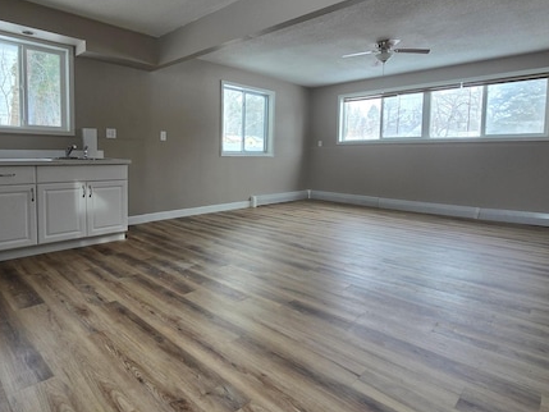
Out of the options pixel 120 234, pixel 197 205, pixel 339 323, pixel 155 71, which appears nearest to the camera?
pixel 339 323

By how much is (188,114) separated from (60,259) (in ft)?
9.50

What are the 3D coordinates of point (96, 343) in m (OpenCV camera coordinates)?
(-0.94, 0.71, 1.68)

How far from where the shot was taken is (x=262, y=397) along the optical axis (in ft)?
4.75

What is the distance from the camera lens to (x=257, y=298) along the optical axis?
7.76 feet

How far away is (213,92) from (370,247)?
11.1ft

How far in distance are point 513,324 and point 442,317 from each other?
383 mm

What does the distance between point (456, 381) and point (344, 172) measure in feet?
19.0

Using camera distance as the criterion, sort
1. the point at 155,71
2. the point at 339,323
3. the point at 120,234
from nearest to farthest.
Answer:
the point at 339,323 → the point at 120,234 → the point at 155,71

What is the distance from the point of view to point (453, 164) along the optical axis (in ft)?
19.9

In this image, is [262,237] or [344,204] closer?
[262,237]

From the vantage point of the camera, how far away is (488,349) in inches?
78.4

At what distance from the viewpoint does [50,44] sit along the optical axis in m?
3.23

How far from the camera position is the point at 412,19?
3.75m

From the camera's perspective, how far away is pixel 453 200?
20.1 ft

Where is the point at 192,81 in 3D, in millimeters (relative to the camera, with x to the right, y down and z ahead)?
(-1300, -1967, 4930)

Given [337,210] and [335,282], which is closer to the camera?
[335,282]

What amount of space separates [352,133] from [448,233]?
307cm

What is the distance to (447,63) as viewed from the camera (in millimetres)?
5662

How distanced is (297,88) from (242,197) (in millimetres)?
2743

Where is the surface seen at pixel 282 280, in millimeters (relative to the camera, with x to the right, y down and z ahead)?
(32, 571, 2717)

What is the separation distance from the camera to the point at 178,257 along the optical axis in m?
3.12

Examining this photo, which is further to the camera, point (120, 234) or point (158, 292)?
point (120, 234)
